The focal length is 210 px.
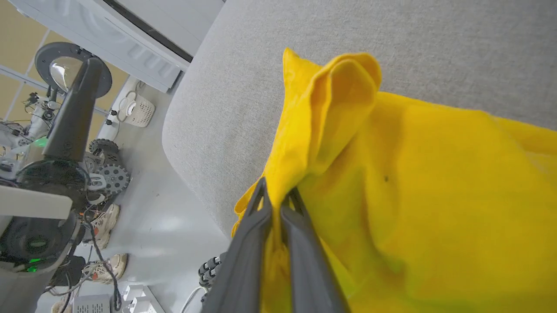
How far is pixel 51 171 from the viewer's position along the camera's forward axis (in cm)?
15.5

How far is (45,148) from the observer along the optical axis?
6.04 inches

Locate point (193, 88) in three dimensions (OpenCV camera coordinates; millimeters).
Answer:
(-144, -117, 368)

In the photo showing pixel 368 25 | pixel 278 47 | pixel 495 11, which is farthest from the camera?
pixel 278 47

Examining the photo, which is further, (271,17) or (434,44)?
(271,17)

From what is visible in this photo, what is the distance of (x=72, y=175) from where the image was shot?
16.8 centimetres

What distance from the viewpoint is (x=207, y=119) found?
1.024 ft

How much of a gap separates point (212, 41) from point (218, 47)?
3.9 centimetres

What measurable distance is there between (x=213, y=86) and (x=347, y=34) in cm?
20.6

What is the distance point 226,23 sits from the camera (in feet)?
1.224

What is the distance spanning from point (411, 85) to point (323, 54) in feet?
0.297

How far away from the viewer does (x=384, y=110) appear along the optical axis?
0.414 ft

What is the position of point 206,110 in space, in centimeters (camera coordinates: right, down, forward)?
(-10.6, -6.8, 31.9)

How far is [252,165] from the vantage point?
23.0cm

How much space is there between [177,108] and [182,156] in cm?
11.2

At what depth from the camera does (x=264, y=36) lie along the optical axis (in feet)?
0.918

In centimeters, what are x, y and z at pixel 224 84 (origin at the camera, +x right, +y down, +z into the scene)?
(-7.4, -10.1, 30.2)

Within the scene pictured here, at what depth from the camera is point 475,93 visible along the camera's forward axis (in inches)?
4.88

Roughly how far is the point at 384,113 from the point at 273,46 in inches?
7.24

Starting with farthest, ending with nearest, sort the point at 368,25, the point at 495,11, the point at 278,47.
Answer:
1. the point at 278,47
2. the point at 368,25
3. the point at 495,11

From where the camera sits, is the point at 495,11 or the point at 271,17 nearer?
the point at 495,11

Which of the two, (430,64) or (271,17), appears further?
(271,17)

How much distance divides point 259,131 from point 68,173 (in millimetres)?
167
